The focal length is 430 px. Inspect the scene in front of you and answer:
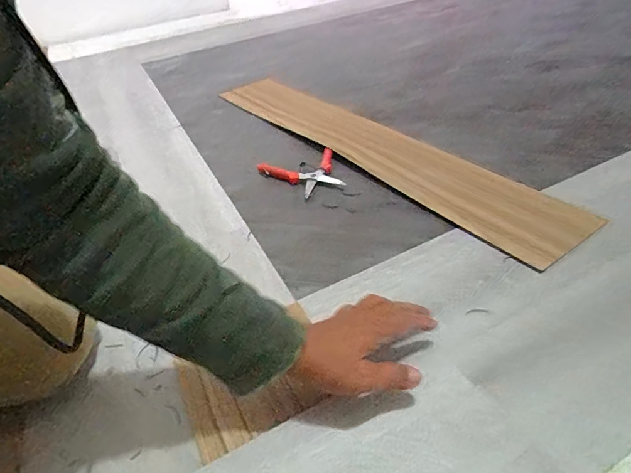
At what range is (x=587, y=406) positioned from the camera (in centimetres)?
38.4

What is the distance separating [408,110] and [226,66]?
897 millimetres

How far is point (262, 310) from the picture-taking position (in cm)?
35.1

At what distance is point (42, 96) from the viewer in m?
0.234

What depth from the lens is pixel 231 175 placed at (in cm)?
76.3

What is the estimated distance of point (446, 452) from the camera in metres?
0.361

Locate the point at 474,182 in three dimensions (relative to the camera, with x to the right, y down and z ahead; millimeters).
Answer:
(240, -82, 645)

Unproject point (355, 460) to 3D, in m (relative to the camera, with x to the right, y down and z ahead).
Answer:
(0.034, 0.190, 0.362)

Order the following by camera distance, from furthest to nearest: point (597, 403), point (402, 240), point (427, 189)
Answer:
point (427, 189) > point (402, 240) > point (597, 403)

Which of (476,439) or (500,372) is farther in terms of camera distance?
(500,372)

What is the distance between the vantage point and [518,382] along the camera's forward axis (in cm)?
40.7

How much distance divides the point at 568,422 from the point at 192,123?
90.1 cm

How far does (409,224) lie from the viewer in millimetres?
614

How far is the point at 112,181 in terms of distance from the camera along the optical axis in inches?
11.65

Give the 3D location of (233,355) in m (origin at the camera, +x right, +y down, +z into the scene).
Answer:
(-0.066, 0.096, 0.343)

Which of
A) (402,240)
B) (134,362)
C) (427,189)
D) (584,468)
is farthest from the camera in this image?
(427,189)

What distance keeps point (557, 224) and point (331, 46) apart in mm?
1083

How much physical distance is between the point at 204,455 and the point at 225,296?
159mm

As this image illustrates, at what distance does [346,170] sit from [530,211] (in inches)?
11.37

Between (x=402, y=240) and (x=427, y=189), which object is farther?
(x=427, y=189)

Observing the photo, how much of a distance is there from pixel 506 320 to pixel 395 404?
0.537 feet

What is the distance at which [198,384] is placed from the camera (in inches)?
17.25

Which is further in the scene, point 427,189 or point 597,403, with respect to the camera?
point 427,189
